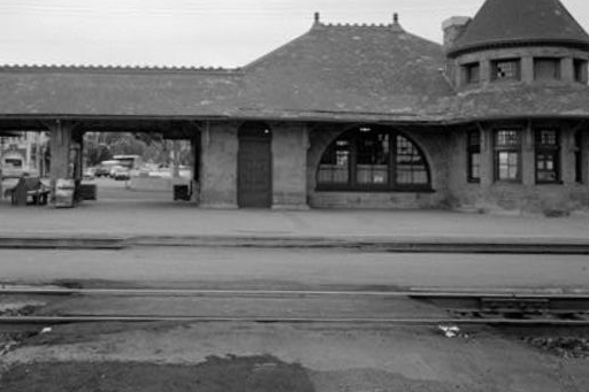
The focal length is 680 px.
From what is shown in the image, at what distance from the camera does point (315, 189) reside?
2537 cm

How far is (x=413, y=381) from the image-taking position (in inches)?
250

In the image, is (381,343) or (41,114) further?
(41,114)

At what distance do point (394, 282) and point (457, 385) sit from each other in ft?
14.8

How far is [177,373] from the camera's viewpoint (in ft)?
19.8

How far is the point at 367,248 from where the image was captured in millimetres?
14693

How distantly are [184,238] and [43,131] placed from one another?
14752 mm

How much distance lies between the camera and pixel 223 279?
1032cm

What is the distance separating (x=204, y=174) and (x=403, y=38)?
1160cm

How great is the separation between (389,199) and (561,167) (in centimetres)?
561

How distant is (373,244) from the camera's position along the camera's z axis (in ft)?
49.0

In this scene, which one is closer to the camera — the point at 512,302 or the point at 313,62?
the point at 512,302

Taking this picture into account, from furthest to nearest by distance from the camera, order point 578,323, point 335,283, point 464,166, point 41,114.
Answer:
point 464,166 → point 41,114 → point 335,283 → point 578,323

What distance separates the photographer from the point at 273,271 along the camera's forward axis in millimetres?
11244

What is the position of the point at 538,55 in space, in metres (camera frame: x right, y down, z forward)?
(8.28, -4.95, 24.92)

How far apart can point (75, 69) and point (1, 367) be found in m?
21.4

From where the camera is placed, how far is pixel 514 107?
23521 mm

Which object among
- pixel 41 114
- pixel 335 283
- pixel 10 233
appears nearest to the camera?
pixel 335 283

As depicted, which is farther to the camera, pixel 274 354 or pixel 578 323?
pixel 578 323

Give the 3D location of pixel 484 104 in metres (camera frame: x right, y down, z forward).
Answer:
(6.27, -3.19, 24.19)

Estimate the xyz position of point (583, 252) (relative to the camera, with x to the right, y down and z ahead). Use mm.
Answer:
(5786, 1055, 15501)

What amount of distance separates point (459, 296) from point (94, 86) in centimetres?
1847

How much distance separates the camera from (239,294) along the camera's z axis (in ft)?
30.2
